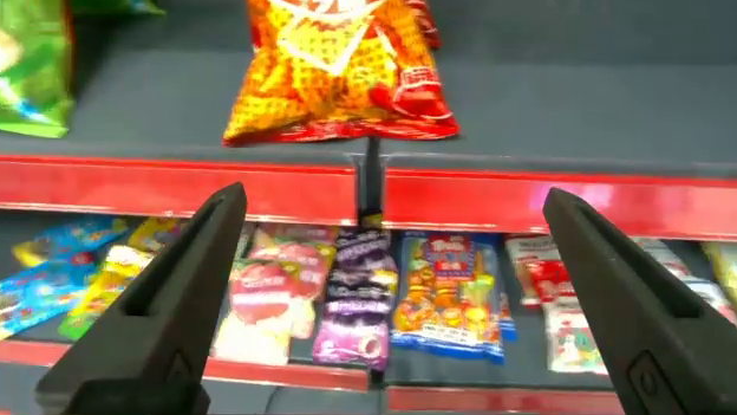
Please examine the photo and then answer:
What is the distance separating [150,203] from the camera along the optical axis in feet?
0.885

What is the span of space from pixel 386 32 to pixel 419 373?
47.8 cm

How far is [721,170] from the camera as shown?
243 mm

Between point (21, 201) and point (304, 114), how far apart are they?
0.217m

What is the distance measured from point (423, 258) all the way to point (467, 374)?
0.616 ft

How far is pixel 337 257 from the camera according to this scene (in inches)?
25.72

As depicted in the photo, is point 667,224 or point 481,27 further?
point 481,27

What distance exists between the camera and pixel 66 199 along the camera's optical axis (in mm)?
273

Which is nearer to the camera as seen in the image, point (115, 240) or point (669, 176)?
point (669, 176)

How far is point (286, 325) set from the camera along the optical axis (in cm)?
56.4

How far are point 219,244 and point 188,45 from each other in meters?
0.326

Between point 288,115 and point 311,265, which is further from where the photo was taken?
point 311,265

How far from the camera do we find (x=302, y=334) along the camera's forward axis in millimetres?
564

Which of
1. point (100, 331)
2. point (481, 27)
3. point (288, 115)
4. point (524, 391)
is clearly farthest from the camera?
point (524, 391)

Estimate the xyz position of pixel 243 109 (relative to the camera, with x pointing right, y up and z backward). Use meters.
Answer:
(-0.076, 0.059, -0.236)

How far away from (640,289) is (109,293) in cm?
70.7

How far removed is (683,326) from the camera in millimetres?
75

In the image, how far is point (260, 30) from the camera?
0.231 metres

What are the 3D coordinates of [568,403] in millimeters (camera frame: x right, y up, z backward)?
(284, -280, -543)

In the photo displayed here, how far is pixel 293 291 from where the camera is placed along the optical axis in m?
0.589

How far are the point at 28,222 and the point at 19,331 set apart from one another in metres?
0.198

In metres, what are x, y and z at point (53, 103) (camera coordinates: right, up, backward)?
(-0.227, 0.075, -0.278)

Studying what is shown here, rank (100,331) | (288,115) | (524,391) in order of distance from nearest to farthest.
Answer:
(100,331) → (288,115) → (524,391)
